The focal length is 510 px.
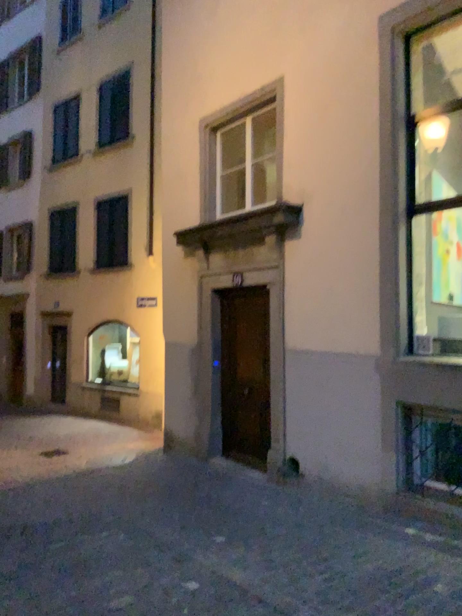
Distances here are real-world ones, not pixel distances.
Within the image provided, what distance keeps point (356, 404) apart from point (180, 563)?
2.23 m

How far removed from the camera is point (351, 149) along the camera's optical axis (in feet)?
16.2

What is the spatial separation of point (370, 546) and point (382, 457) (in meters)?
1.17

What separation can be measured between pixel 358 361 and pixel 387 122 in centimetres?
222

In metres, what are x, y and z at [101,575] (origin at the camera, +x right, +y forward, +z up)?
(-0.84, 3.33, -1.78)

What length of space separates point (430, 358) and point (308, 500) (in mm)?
1702

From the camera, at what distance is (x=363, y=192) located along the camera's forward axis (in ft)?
16.0

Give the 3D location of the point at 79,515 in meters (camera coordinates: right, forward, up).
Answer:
(-1.33, 4.52, -1.89)

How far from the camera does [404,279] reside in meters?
4.66

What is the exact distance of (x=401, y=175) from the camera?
4641 mm

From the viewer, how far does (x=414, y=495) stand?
449 cm

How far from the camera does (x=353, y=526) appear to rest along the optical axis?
4.04 metres

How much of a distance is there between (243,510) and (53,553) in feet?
5.27

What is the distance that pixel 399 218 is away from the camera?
182 inches

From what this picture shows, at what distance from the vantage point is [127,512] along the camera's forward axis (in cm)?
455

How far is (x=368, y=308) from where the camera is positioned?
190 inches

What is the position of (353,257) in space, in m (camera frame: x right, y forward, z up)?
(1.19, 4.92, 0.42)
